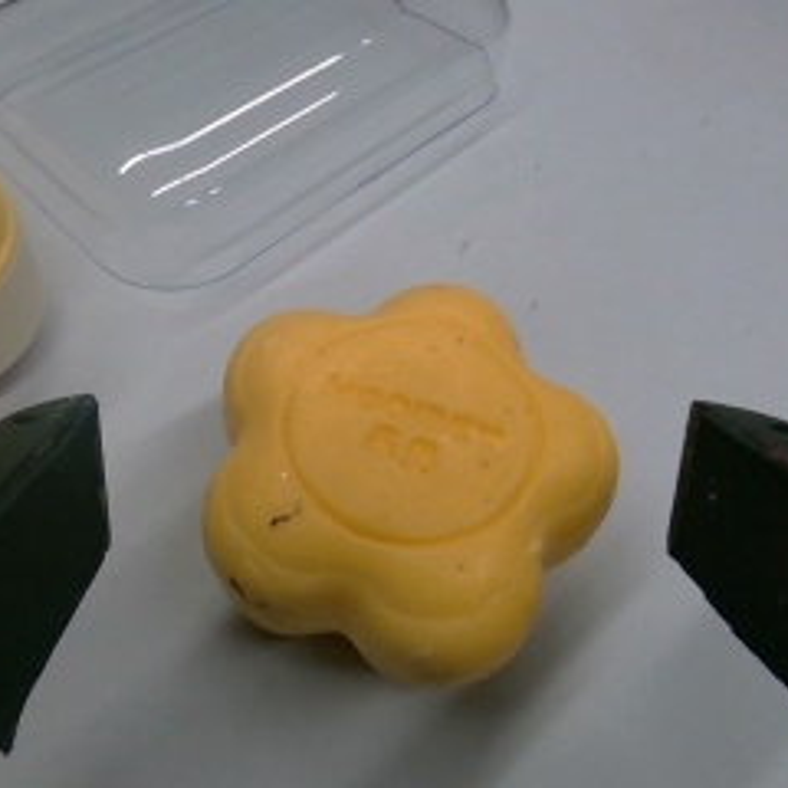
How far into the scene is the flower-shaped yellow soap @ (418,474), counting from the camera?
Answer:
10.0 cm
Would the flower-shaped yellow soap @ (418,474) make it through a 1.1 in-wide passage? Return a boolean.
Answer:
False
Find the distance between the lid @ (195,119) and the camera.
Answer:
19.2 cm
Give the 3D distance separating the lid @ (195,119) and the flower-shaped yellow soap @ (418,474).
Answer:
13.4 cm
